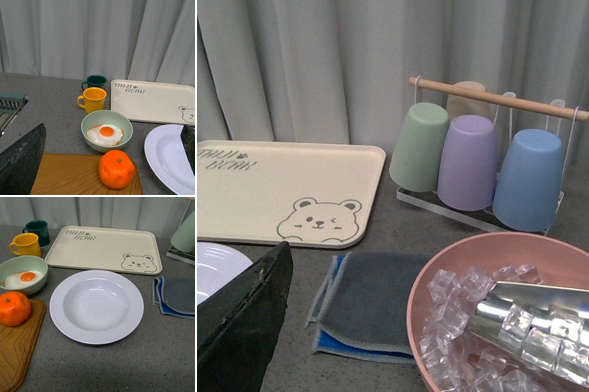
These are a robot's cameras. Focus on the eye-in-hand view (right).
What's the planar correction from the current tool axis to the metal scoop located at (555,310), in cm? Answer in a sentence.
You'd go 11.2 cm right and 19.3 cm down.
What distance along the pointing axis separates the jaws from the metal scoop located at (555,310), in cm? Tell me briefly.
Around 13.9 cm forward.
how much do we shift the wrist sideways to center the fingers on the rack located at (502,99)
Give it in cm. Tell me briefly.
Estimate: 11.4 cm right.
